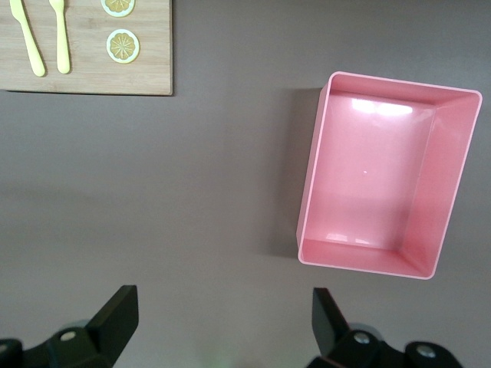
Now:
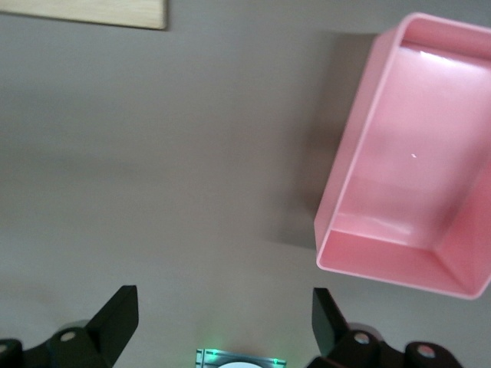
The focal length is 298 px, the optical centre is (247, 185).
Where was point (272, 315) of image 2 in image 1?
[271, 328]
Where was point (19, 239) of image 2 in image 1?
[46, 272]
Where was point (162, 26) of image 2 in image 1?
[170, 93]
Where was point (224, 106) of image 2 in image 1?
[217, 146]
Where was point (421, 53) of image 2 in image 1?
[353, 98]
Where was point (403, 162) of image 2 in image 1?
[357, 178]
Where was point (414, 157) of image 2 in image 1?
[366, 173]
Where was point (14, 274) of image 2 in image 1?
[37, 308]
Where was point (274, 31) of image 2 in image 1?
[249, 91]
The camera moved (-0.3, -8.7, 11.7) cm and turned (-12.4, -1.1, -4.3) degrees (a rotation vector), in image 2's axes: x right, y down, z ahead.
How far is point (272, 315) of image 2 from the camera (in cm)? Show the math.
Match in image 1: (271, 328)
Lens distortion: small
Corrected for the turn = (271, 328) rotated by (12.4, 1.1, 4.3) degrees = (267, 257)
Disparity in y = 257 - 315 = -58 px
Pixels from centre = 257 - 185 = 72 px
Depth = (focal length × move down - pixels from centre × move ahead) / disparity = (298 × (-8.7) - 72 × 11.7) / (-58) = (-2592.6 - 842.4) / (-58) = -3435 / (-58) = 59.2 cm
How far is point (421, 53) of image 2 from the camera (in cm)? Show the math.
Match in image 1: (353, 98)
Lens distortion: small
Corrected for the turn = (353, 98) rotated by (12.4, 1.1, 4.3) degrees = (379, 31)
Disparity in x = 379 - 421 = -42 px
Pixels from centre = 379 - 247 = 132 px
Depth = (focal length × move right - pixels from centre × move ahead) / disparity = (298 × (-0.3) - 132 × 11.7) / (-42) = (-89.4 - 1544.4) / (-42) = -1633.8 / (-42) = 38.9 cm
